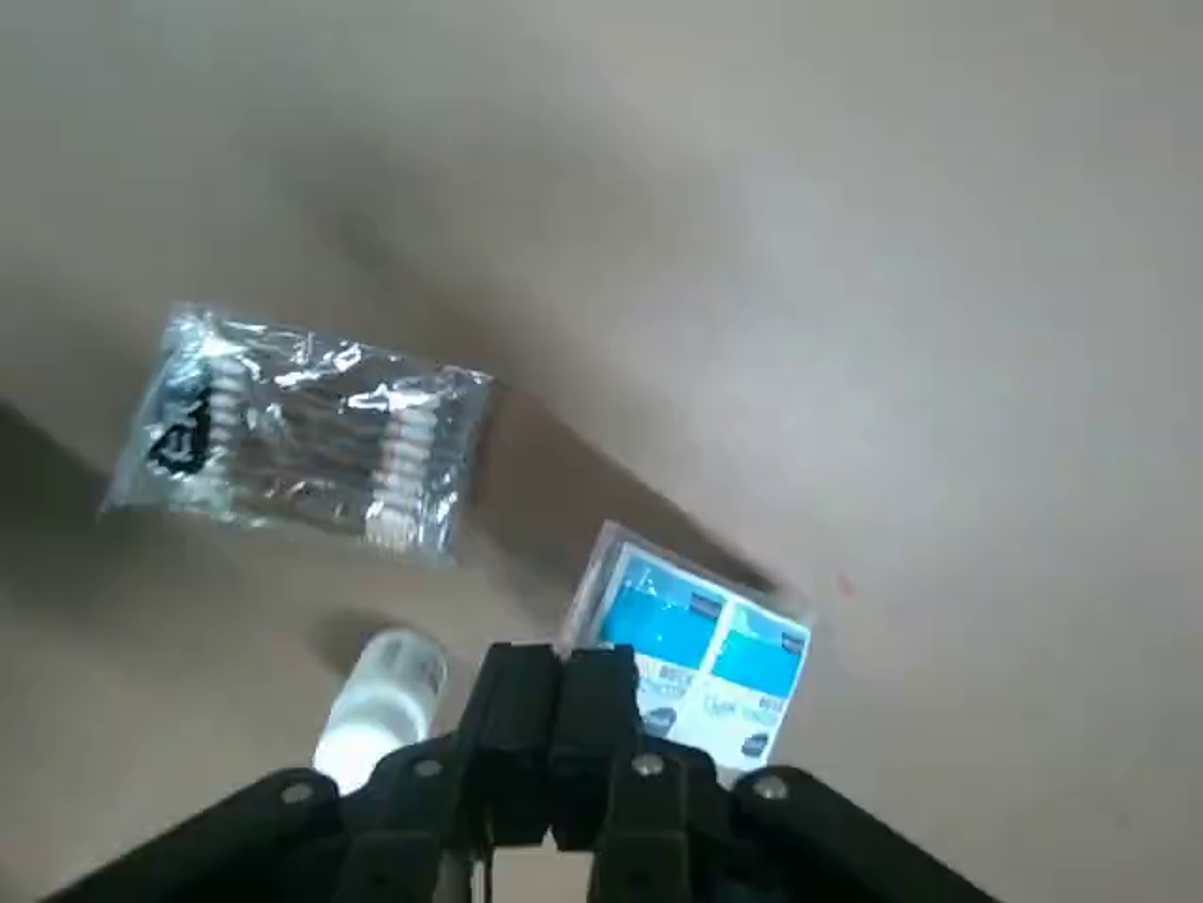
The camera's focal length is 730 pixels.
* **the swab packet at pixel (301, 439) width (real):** 3 in.
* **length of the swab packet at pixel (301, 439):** 5 in.
